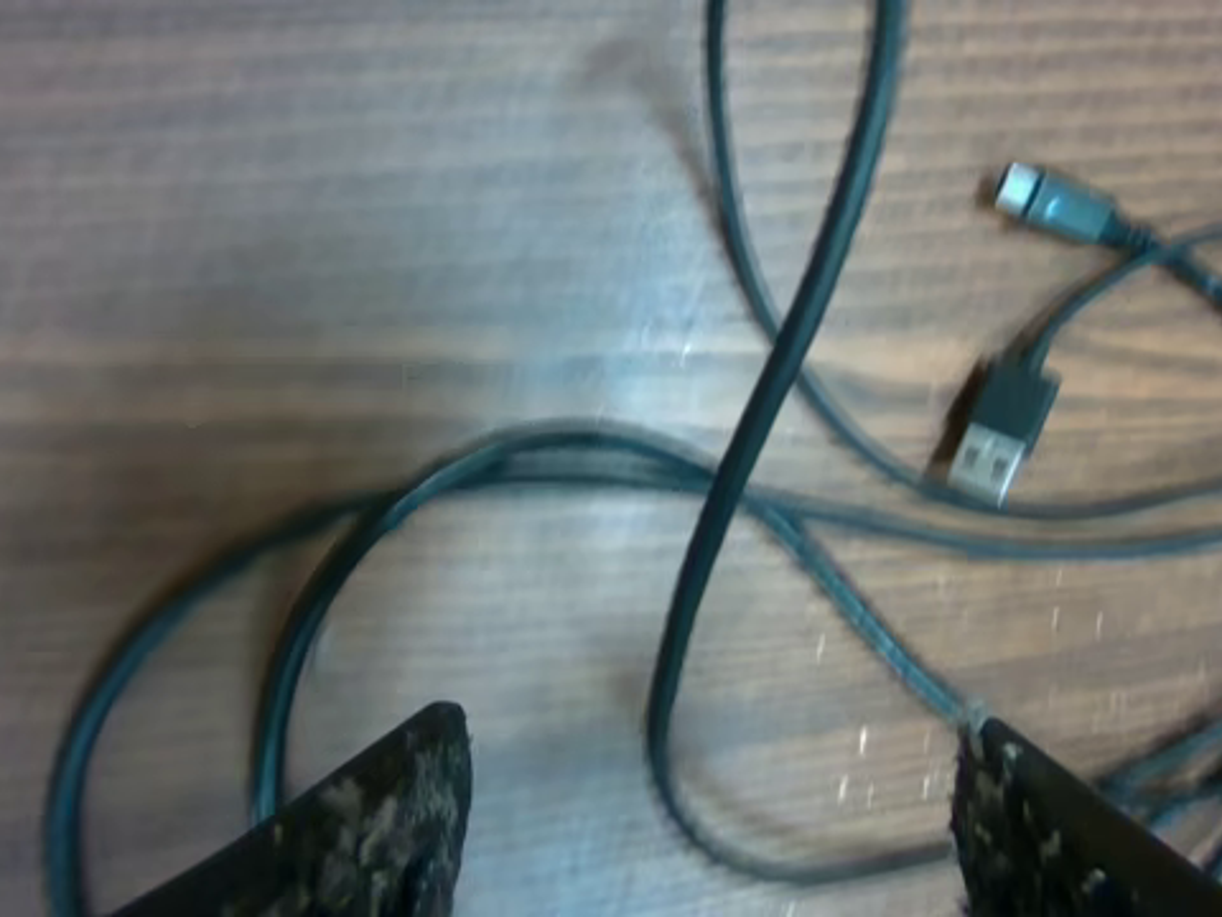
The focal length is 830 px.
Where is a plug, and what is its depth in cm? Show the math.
Location: (1014, 398)
Endpoints: (973, 492), (1027, 368)
Apparent size = sqrt((1027 - 973)**2 + (492 - 368)**2) = 135 px
Actual size ~ 2.8 cm
Depth = focal length * actual size / apparent size = 830 * 2.8 / 135 = 17.2 cm
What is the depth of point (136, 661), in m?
0.13
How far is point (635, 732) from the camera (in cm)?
15.6
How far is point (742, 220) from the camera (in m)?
0.16
